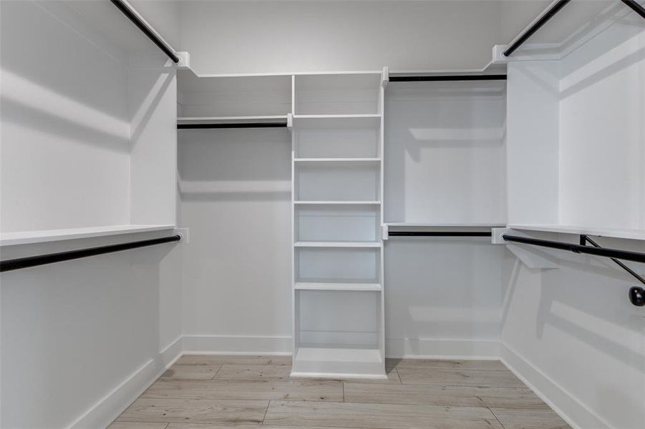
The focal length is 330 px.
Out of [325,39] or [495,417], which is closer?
[495,417]

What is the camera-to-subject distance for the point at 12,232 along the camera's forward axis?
1102 mm

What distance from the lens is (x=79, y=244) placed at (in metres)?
1.30

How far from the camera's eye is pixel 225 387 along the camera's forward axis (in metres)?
1.87

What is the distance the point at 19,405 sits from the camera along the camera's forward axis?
44.5 inches

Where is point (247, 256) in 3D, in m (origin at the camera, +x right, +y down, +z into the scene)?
(-0.52, 0.29, 2.31)

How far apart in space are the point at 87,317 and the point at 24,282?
0.36 meters

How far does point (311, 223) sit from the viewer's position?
2285mm

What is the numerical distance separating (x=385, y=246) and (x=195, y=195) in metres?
1.35

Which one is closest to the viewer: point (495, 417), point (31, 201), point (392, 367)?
point (31, 201)

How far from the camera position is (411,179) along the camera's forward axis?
2246 mm

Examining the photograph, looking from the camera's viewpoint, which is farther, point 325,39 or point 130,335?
point 325,39

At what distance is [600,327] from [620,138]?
78 cm

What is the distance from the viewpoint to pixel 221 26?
227cm

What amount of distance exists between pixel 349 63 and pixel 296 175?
2.82ft

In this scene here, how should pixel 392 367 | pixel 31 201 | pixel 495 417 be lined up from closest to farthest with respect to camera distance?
pixel 31 201, pixel 495 417, pixel 392 367

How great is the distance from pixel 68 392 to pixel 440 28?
2803 mm

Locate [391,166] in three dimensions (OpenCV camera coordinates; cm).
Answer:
(46, -32, 224)

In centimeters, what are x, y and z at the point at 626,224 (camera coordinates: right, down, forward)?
(119, 4, 131)

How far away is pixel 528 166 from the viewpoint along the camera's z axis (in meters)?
1.71

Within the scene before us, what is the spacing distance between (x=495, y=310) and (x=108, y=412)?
227 centimetres

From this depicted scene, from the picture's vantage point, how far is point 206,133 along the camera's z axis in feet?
7.49
